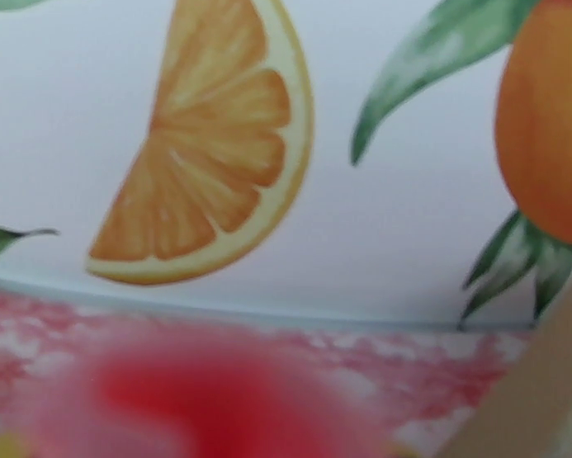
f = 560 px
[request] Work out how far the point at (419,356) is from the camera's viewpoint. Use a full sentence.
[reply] The distance between the lens and the point at (419,356) is 47.2cm.
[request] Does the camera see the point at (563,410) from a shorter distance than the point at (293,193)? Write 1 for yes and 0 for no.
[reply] 1
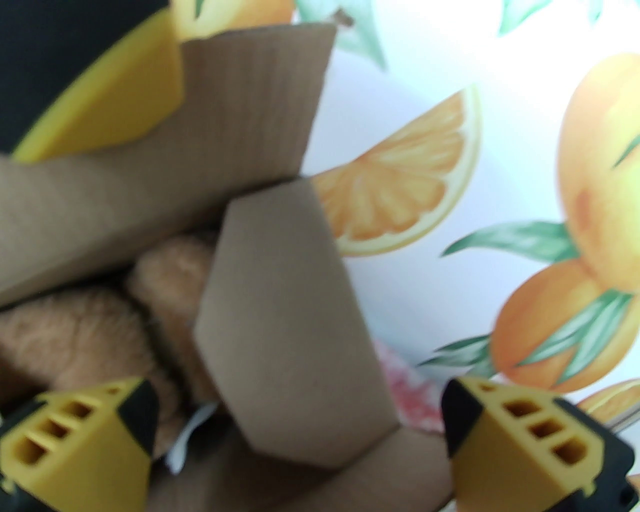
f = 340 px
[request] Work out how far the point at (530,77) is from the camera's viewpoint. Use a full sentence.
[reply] The distance between the lens and the point at (530,77) is 24.8cm.
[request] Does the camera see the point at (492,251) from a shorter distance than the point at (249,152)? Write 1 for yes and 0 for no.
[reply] 0
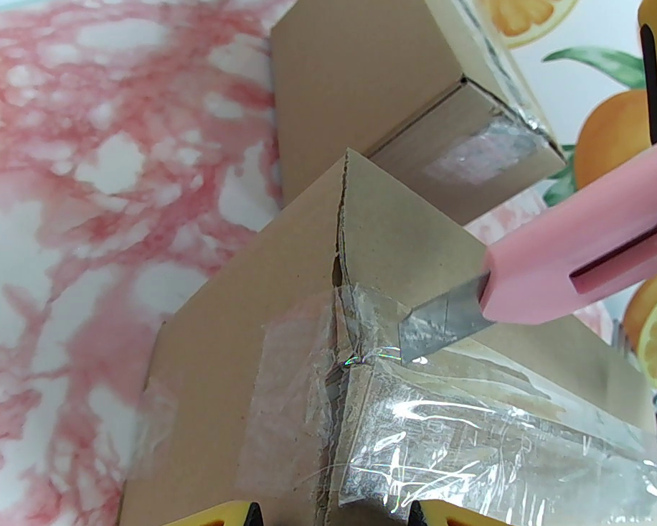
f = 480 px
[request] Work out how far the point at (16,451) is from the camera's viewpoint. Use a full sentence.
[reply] The distance between the lens and the point at (16,451) is 17.4cm.
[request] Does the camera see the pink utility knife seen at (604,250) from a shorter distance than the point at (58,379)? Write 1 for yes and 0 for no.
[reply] 1
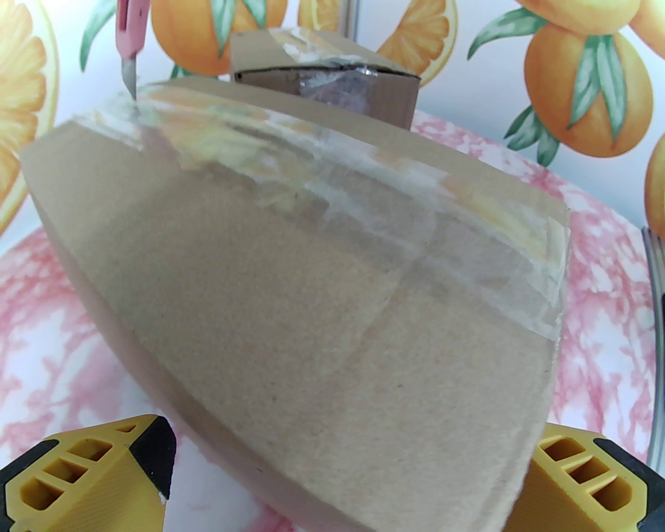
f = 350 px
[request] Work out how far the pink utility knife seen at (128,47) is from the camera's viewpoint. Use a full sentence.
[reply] The distance between the lens and the pink utility knife seen at (128,47) is 11.4cm.
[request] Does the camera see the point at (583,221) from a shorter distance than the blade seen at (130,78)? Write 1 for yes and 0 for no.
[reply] 0
